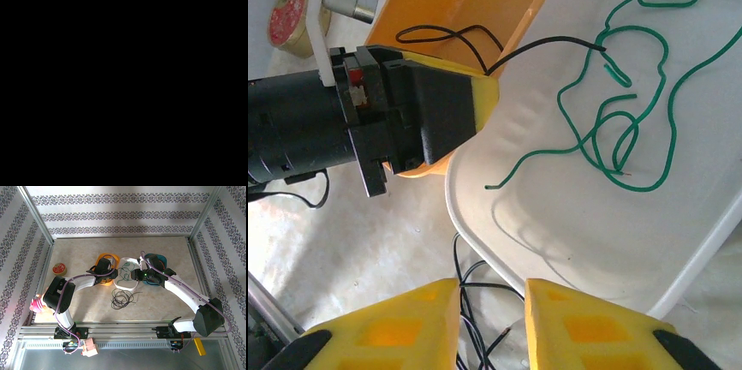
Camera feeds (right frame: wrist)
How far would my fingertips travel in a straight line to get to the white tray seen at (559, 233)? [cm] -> 17.4 centimeters
